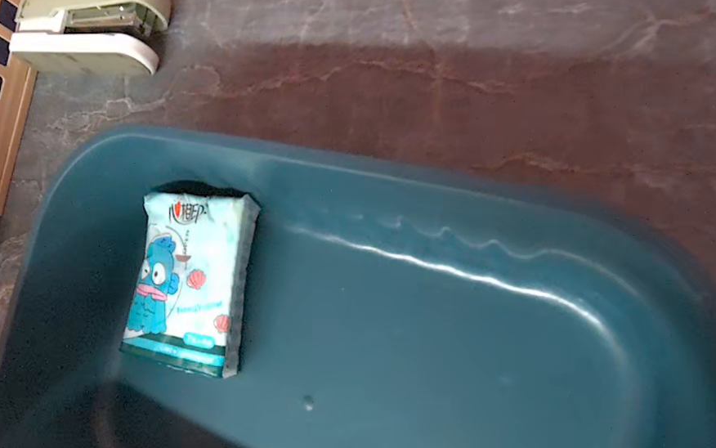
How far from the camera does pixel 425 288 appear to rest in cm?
22.5

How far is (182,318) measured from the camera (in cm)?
22.0

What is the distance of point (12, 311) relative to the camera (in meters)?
0.210

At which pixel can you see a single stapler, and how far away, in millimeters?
[96, 20], 295 millimeters

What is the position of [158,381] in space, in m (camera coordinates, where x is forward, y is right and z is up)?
(0.251, -0.098, -0.072)

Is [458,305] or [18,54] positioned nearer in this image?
[458,305]

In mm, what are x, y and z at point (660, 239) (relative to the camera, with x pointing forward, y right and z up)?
(150, 67, -5)

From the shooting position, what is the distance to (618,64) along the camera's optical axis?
0.230m

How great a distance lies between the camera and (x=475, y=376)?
8.36 inches

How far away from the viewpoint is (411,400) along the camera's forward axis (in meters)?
0.216

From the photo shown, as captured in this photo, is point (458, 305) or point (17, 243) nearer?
point (458, 305)

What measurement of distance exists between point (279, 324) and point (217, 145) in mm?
82

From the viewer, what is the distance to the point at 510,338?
21.2 cm

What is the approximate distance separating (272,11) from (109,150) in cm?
11.0

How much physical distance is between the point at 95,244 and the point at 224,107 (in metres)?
0.091

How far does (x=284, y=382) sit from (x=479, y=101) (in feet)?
0.428

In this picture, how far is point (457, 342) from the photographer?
21.7 cm

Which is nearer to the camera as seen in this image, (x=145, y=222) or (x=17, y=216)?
(x=145, y=222)
